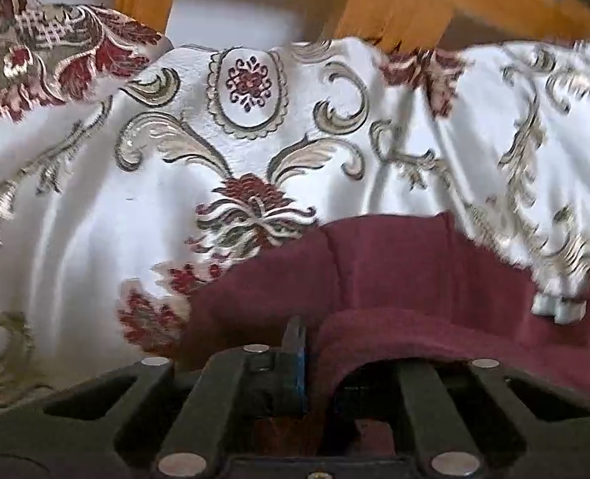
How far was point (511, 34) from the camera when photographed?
43.6 cm

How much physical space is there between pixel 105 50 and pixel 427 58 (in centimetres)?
26.7

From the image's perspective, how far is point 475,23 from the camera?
42.7cm

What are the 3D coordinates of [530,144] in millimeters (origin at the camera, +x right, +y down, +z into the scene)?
(192, -77, 343)

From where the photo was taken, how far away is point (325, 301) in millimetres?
212

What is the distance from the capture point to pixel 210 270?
0.227 m

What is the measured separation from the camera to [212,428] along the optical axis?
7.2 cm

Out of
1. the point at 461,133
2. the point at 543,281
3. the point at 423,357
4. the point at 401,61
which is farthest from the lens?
the point at 401,61

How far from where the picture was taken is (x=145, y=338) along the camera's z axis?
0.198m

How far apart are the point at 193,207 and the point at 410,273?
120 mm

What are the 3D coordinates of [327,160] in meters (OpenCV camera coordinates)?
(0.021, -0.052, 0.304)

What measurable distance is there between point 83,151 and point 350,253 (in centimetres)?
15.0

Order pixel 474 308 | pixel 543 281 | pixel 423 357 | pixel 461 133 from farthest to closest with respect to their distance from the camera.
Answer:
1. pixel 461 133
2. pixel 543 281
3. pixel 474 308
4. pixel 423 357

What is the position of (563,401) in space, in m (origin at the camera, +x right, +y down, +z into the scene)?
(0.050, 0.031, 0.074)

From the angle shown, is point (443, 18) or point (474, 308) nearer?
point (474, 308)

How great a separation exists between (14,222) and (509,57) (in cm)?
40.7

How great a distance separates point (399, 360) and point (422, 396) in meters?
0.018

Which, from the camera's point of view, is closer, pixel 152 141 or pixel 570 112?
pixel 152 141

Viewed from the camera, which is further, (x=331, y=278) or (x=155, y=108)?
(x=155, y=108)

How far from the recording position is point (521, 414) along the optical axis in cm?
7.0

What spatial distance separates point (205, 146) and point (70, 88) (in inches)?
3.66

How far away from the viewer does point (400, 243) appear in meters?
0.245

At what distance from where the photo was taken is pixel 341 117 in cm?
32.9
